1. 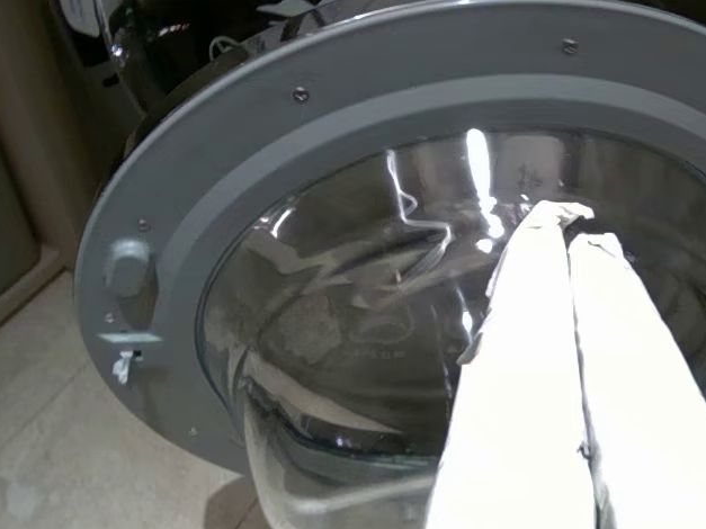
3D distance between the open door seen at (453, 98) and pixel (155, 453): 915 millimetres
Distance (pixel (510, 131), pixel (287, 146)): 111 millimetres
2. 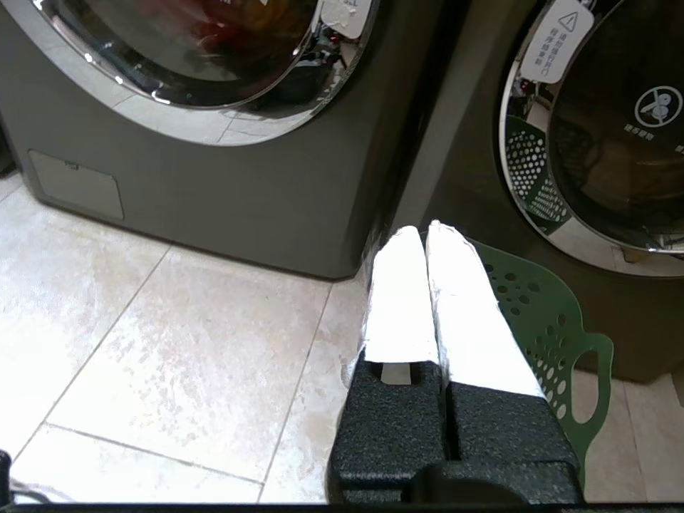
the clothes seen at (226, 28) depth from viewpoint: 644 millimetres
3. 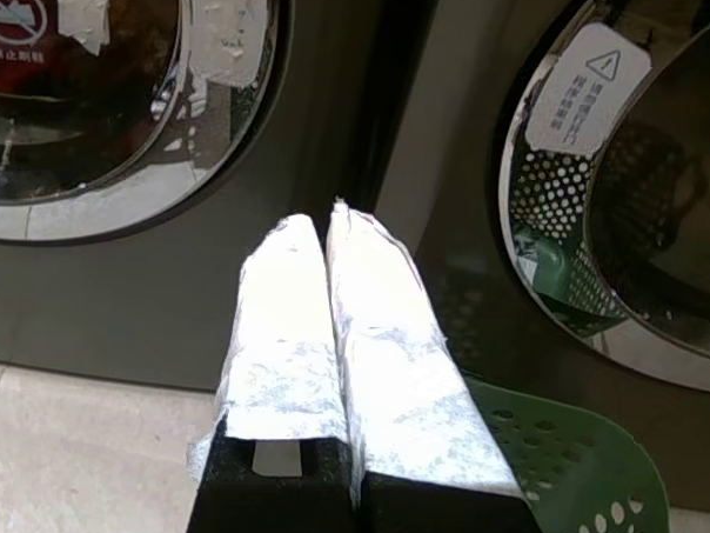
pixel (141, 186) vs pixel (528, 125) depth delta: 116 millimetres
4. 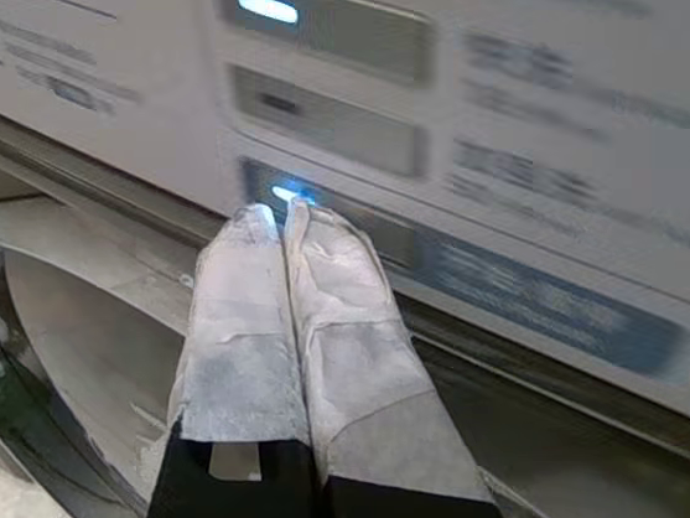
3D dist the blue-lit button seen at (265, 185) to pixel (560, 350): 50 millimetres
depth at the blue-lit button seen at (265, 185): 127 millimetres
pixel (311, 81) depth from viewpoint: 107 millimetres
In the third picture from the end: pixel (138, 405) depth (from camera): 755 millimetres
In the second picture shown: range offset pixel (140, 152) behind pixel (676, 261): 149 millimetres
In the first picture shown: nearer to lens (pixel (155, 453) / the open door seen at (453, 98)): the open door seen at (453, 98)
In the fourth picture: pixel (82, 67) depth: 128 millimetres
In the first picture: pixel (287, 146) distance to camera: 377 millimetres
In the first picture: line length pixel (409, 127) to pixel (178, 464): 879 millimetres
